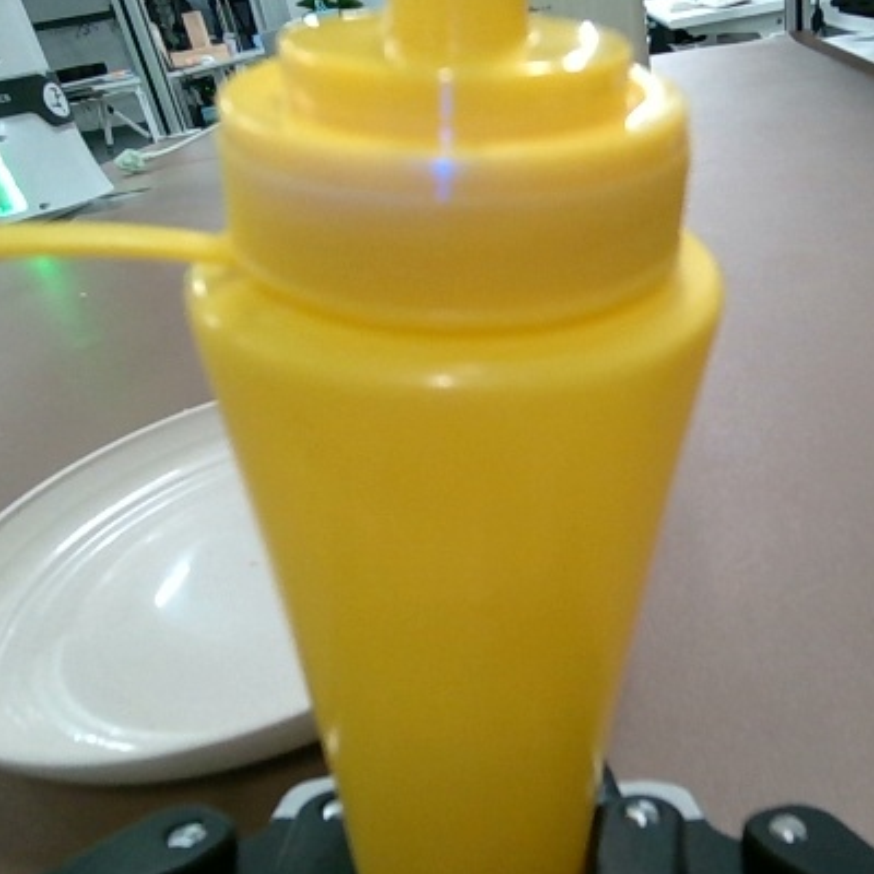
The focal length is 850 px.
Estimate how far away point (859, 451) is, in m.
0.284
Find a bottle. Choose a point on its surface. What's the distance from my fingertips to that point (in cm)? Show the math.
Where the fingertips would meet: at (500, 748), depth ≈ 16.4 cm
Bottle: at (455, 328), depth ≈ 5.9 cm
Forward = object depth - fingertip depth = 5.9 - 16.4 = -10.5 cm
Right of the fingertips ≈ 0.4 cm
Down from the fingertips ≈ -6.8 cm
Straight-line distance = sqrt(forward^2 + right^2 + down^2) = sqrt((-10.5)^2 + 0.4^2 + (-6.8)^2) = 12.5 cm
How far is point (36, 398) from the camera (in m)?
0.450
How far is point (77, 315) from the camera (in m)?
0.583
